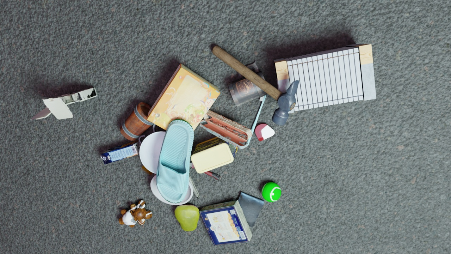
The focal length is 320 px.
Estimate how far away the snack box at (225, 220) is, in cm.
112.4
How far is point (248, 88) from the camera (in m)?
0.95
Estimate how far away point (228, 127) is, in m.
0.98
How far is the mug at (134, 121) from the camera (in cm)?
106.9
